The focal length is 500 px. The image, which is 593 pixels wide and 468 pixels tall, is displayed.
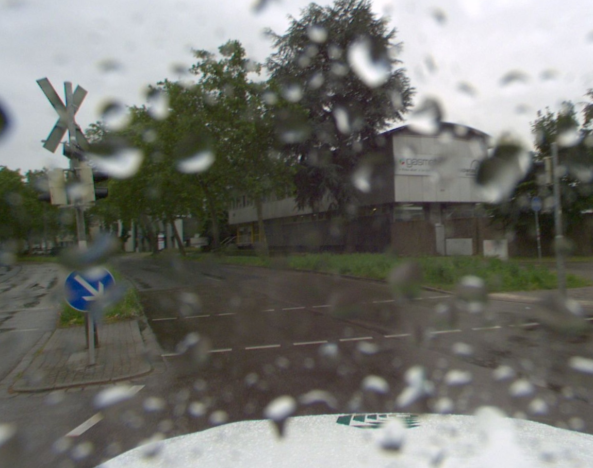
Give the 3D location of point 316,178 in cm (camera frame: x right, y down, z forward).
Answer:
(146, -359, 3259)

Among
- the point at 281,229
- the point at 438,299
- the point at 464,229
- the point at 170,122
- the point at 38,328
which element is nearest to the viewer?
the point at 38,328

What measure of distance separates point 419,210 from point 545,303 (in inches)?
1106

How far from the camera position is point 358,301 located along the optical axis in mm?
11560

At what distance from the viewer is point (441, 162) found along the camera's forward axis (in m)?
35.6

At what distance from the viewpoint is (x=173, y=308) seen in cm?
711

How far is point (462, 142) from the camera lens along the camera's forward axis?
36647mm

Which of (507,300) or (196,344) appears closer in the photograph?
(196,344)

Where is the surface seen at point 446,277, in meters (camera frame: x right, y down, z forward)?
(4.14, 1.18, 13.21)

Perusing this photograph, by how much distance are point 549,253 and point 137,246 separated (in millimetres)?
25581

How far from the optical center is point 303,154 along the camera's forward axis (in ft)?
114

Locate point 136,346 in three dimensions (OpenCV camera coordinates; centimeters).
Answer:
(-201, 144, 690)

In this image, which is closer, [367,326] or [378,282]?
[367,326]

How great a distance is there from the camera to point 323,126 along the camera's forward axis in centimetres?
3265

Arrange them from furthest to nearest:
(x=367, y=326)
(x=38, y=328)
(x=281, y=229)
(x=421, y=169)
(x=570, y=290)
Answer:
(x=281, y=229) → (x=421, y=169) → (x=570, y=290) → (x=367, y=326) → (x=38, y=328)

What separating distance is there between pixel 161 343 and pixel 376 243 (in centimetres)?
3200

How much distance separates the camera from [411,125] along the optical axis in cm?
3484

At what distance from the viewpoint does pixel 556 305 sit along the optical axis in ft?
30.7

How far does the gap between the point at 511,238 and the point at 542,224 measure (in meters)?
4.27

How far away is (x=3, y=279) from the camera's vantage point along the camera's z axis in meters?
6.64

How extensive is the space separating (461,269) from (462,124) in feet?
83.1

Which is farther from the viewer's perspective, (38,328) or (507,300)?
(507,300)

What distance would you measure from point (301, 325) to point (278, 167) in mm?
20171
